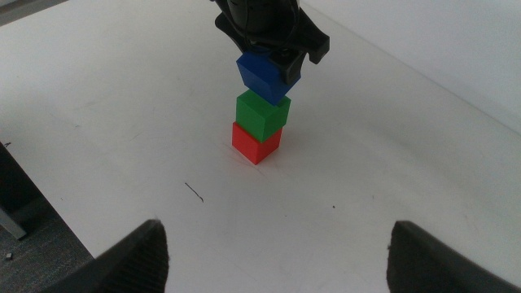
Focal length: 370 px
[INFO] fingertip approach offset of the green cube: 32.9 cm
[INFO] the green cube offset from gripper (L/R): left: 0.5 cm
